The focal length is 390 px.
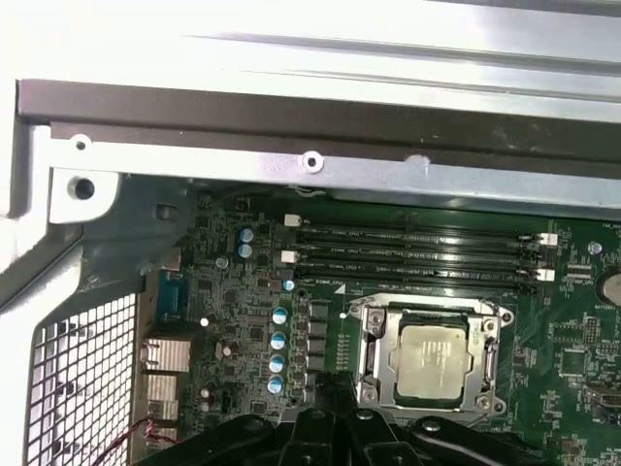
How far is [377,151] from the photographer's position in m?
0.08

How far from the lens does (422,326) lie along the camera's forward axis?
22.6cm

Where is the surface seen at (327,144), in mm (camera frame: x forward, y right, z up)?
(83, 4, 20)

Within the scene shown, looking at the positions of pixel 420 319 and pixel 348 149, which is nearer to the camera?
pixel 348 149

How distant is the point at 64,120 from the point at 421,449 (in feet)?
0.40

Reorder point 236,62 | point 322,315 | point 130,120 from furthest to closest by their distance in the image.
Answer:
point 236,62 > point 322,315 > point 130,120

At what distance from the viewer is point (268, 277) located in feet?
0.76

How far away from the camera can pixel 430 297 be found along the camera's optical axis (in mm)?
232

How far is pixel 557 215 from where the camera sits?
226 millimetres

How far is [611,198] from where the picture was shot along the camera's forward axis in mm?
84

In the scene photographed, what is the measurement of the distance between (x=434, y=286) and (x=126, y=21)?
25.8 centimetres

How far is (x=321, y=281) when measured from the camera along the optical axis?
0.763ft

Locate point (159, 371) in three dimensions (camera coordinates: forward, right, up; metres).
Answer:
(0.206, -0.080, -0.072)

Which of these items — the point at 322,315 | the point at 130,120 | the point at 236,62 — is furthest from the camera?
the point at 236,62

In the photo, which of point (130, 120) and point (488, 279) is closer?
point (130, 120)

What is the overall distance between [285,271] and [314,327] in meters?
0.04

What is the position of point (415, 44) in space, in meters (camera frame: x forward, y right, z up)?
(0.253, 0.071, 0.127)

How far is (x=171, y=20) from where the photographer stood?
248 millimetres

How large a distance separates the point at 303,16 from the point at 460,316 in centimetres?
21.4

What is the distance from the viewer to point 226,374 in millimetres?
232

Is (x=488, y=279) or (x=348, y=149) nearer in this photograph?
(x=348, y=149)

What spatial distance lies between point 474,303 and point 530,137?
6.72 inches

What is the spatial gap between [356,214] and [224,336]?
0.355ft
